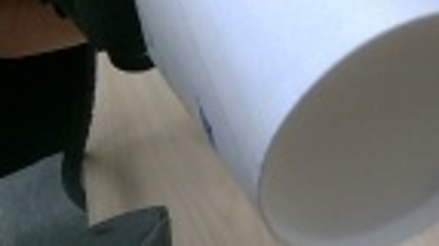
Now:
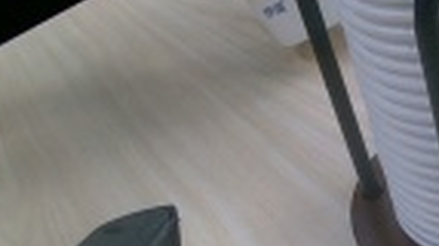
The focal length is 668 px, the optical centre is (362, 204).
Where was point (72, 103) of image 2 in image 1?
hidden
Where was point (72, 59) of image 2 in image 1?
hidden
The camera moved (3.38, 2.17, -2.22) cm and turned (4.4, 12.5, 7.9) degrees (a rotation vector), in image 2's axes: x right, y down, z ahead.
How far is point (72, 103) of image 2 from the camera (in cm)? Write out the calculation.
In image 1: hidden, so can't triangulate
Depth ≈ 39.5 cm
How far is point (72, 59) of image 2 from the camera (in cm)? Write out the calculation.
In image 1: hidden, so can't triangulate
Depth ≈ 43.5 cm
